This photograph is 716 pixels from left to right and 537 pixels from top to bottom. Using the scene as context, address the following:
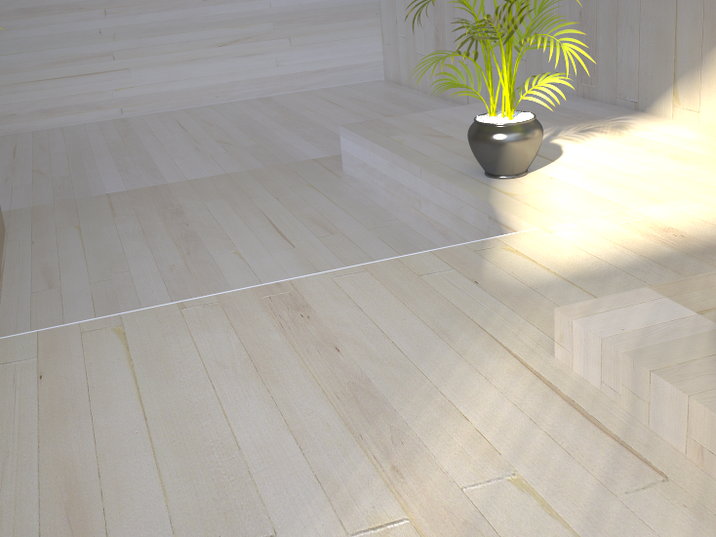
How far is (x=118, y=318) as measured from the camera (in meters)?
2.49

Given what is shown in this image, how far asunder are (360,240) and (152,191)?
5.19 ft

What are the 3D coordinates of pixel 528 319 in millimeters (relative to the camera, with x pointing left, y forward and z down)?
(-441, 2282, 131)

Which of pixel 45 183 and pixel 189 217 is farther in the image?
pixel 45 183

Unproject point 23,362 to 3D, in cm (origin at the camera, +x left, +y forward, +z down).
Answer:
(89, 226, 25)

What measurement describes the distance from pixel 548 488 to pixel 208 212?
9.83 feet

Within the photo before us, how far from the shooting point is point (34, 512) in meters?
1.65

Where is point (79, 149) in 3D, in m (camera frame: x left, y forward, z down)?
(1.97, 5.99, -0.84)

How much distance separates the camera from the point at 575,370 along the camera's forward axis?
2010mm

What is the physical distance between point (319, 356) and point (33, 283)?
6.18ft

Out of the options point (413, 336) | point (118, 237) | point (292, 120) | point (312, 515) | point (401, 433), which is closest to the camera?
point (312, 515)

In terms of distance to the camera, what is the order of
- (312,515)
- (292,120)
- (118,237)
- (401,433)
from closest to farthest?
(312,515)
(401,433)
(118,237)
(292,120)

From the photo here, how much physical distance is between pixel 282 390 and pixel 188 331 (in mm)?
460

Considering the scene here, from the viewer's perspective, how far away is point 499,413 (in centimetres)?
187

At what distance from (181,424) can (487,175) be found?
2012mm

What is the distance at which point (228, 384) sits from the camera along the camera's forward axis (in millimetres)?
2072

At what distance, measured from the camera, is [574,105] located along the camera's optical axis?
471 centimetres

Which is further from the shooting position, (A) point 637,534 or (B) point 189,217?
(B) point 189,217

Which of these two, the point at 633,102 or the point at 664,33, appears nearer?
the point at 664,33

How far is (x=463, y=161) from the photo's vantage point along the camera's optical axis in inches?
150

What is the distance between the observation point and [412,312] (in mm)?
2373

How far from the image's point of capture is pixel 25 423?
6.45 feet

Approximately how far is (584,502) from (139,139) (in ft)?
17.0
